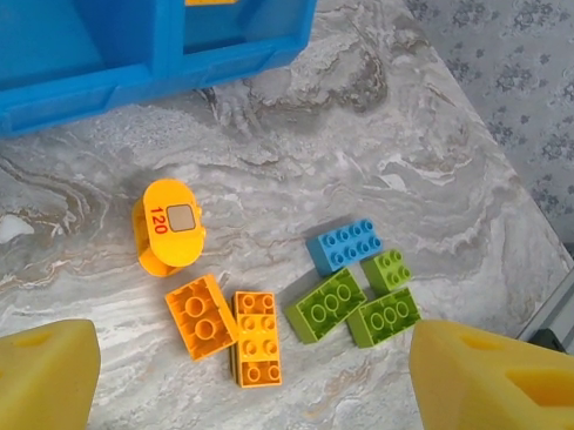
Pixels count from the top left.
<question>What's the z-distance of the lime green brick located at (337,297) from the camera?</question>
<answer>36.8 cm.</answer>
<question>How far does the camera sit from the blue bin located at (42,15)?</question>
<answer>36.7 cm.</answer>
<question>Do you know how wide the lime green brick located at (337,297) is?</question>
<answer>3.0 cm.</answer>
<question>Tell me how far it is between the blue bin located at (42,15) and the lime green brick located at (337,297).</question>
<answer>32.7 cm.</answer>
